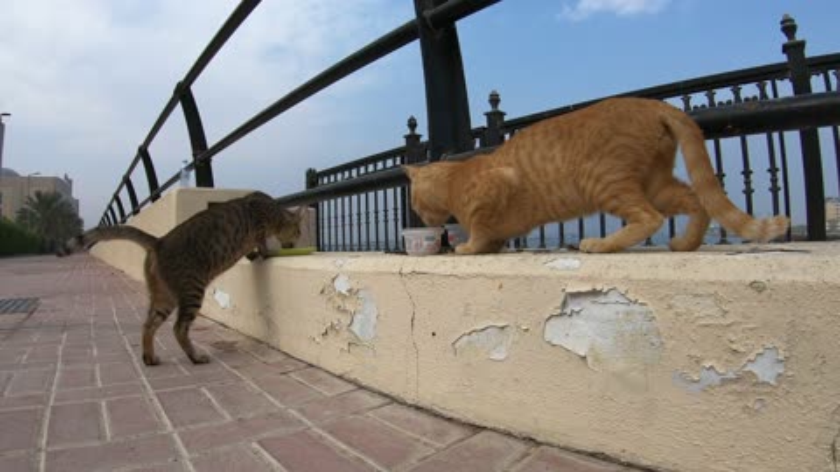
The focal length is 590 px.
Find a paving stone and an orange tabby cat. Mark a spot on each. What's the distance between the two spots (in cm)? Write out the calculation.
Paving stone: pixel (240, 430), depth ≈ 87.1 cm
Orange tabby cat: pixel (587, 179), depth ≈ 84.2 cm
Gap in the image plane ≈ 62.0 cm
Depth gap = 87.1 - 84.2 = 2.9 cm
Distance = √(gap in the image plane² + depth gap²) = √(62.0² + 2.9²) = 62.1 cm
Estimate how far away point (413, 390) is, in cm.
94.2
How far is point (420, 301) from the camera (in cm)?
92.2
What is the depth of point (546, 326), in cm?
75.5
